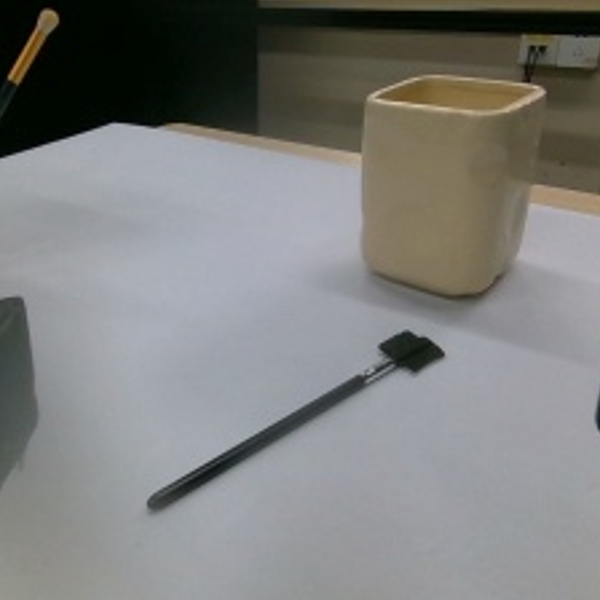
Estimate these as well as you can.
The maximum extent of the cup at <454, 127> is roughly one hundred thirty-four millimetres.
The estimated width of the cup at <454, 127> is ninety-five millimetres.
